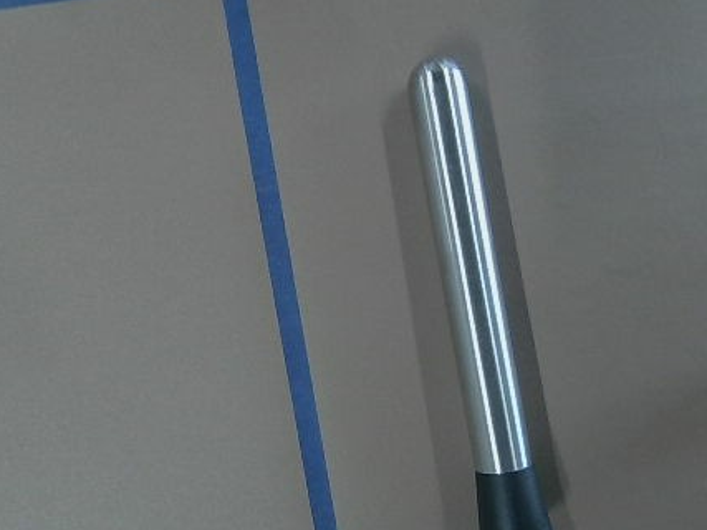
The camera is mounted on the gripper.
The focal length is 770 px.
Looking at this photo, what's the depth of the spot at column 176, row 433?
13.0 inches

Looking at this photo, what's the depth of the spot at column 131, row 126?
13.0 inches

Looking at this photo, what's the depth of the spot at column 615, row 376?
13.2 inches

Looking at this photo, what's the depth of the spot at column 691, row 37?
13.2 inches

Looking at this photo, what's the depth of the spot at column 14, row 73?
13.0 inches

